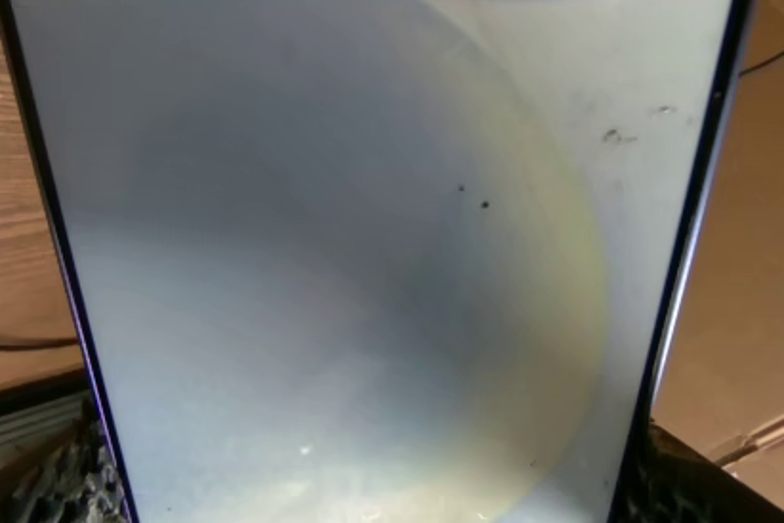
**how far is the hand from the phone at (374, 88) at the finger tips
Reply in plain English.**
The phone at (374, 88) sits 57 mm from the gripper's fingertips.

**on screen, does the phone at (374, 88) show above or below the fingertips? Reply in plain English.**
In the image, the phone at (374, 88) is above the fingertips.

